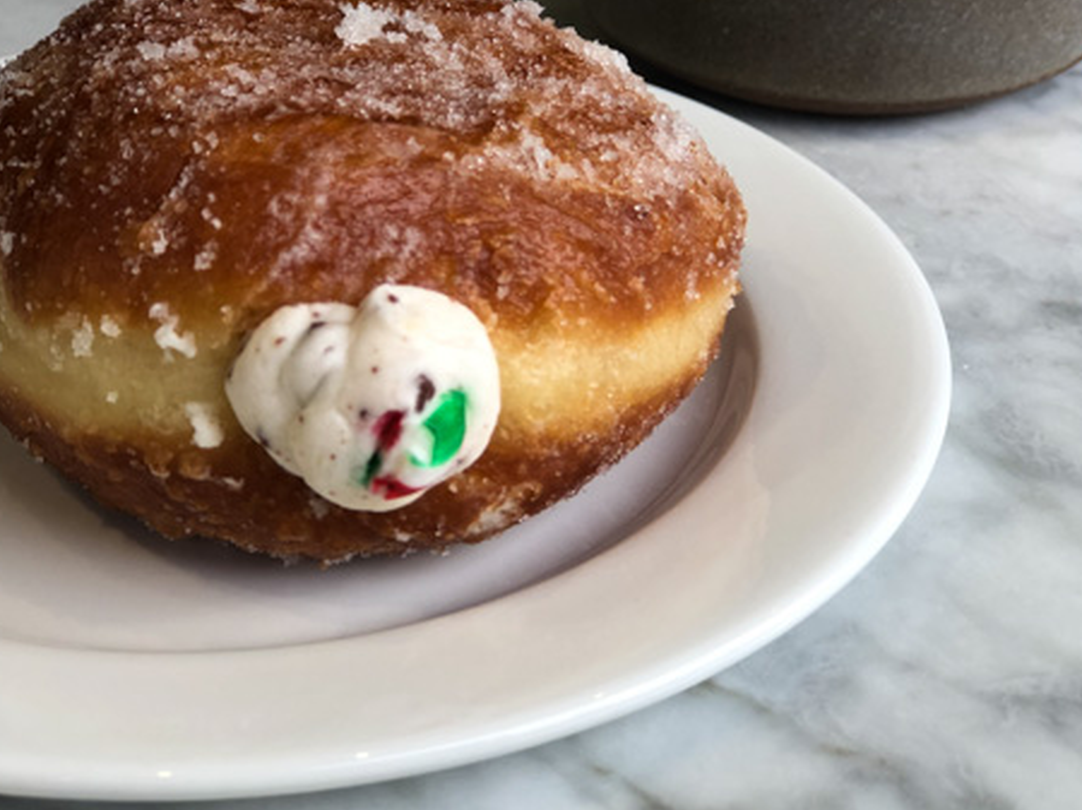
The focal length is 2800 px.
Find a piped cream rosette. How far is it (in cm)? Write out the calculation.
Position in the image: (369, 395)
Edges: (229, 397), (498, 392)
Size in the image = √((498 - 229)² + (397 - 392)²) = 269 px
Physical size ≈ 3.0 cm
Depth = focal length · physical size / size in the image = 2800 · 3.0 / 269 = 31.2 cm
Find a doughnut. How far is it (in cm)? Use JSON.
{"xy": [333, 255], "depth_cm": 32.0}
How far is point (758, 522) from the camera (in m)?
0.335
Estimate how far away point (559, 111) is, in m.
0.346
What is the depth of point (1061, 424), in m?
0.396
